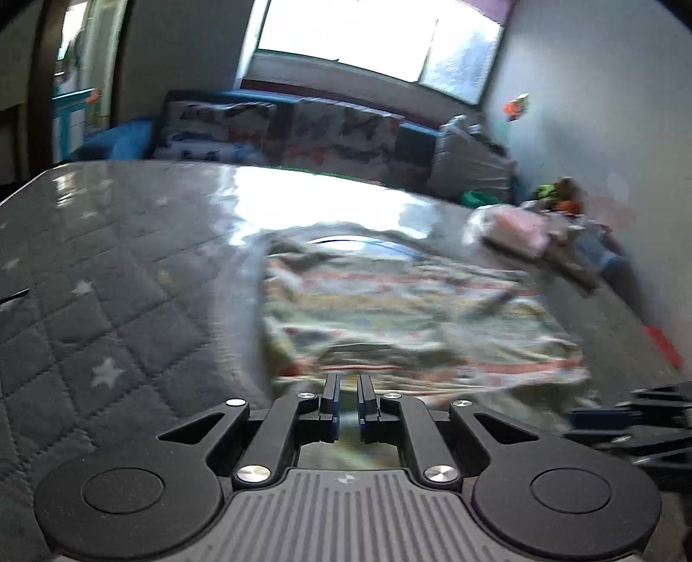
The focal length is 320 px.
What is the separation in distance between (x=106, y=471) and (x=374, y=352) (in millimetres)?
198

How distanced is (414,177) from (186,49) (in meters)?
1.624

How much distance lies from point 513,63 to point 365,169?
5.677 ft

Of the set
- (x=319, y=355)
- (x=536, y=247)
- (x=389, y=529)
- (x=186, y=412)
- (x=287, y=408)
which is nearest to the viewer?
(x=389, y=529)

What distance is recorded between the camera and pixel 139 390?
0.519ft

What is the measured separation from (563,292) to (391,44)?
2.727m

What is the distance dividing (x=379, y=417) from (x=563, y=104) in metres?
2.459

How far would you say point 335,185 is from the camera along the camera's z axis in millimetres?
515

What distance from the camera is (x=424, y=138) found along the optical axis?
1784 mm

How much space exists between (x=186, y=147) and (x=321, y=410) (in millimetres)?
1632

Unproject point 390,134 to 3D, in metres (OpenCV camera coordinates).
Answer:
(0.252, -1.006, 1.706)

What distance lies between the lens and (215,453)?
6.6cm

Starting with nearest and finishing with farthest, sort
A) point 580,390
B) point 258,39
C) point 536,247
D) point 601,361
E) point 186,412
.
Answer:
point 186,412
point 580,390
point 601,361
point 536,247
point 258,39

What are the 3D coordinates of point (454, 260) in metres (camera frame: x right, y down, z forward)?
(0.141, -0.058, 0.406)

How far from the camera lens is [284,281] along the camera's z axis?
27.3 cm

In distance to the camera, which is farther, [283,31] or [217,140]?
[283,31]

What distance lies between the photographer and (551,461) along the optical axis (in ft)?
0.182

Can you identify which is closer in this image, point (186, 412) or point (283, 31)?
point (186, 412)

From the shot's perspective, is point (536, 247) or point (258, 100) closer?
point (536, 247)

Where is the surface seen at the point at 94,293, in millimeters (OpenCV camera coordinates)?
(-204, -9, 199)

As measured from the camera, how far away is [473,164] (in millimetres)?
1818

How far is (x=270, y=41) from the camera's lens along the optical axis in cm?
185.1

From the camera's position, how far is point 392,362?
229mm
